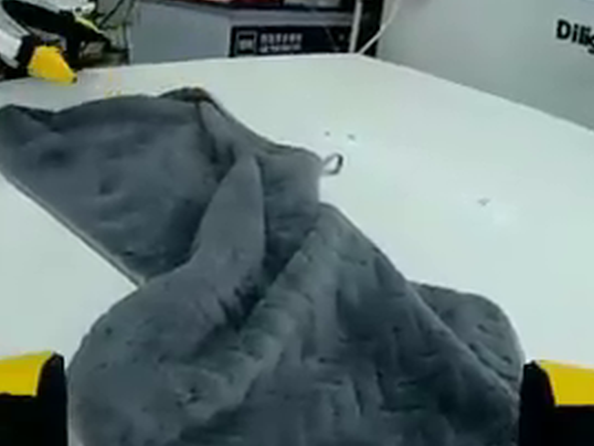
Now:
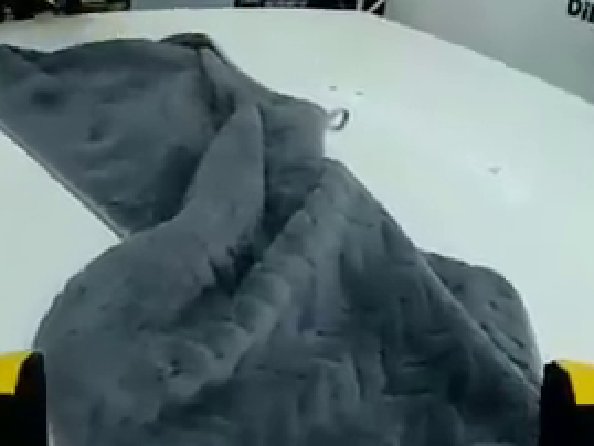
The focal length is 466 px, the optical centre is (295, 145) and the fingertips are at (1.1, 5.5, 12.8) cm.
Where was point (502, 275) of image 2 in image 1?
[490, 300]
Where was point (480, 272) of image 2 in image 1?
[469, 299]
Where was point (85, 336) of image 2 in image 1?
[112, 369]
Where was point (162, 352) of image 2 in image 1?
[181, 380]
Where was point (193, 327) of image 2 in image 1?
[208, 357]
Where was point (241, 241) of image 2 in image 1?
[246, 282]
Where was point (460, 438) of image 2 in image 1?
out of view
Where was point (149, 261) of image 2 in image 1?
[165, 303]
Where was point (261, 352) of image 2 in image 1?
[269, 379]
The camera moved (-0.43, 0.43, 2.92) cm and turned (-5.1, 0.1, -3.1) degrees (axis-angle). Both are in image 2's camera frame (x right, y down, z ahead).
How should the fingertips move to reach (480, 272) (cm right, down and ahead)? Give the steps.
Same point in image 1: (469, 299)
Lens distortion: large, but it mostly cancels out here
With the camera's turn undone = (469, 299) rotated by (5.1, -0.1, 3.1) degrees = (456, 263)
Shift in x = 456 - 480 = -24 px
Pixels from centre = 456 - 295 = 161 px
Depth = (focal length * move right - pixels from centre * move ahead) / shift = (466 * (-0.43) - 161 * 2.92) / (-24) = (-200.38 - 470.12) / (-24) = -670.5 / (-24) = 27.9 cm
Right of the camera ~ 12.0 cm
Down from the camera ~ 8.3 cm
From the fingertips = (right, down, depth) - fingertips = (12.0, 8.3, 27.9) - (1.1, 5.5, 12.8) = (10.9, 2.8, 15.1) cm
Between the fingers? no
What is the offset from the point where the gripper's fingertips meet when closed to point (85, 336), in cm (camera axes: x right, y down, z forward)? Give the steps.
Same point in image 1: (112, 369)
Lens distortion: too large to triangulate
Depth ~ 16.2 cm
Right of the camera ~ -8.4 cm
Down from the camera ~ 7.7 cm
From the fingertips = (right, down, depth) - fingertips = (-8.4, 7.7, 16.2) - (1.1, 5.5, 12.8) = (-9.5, 2.2, 3.4) cm
Between the fingers? no
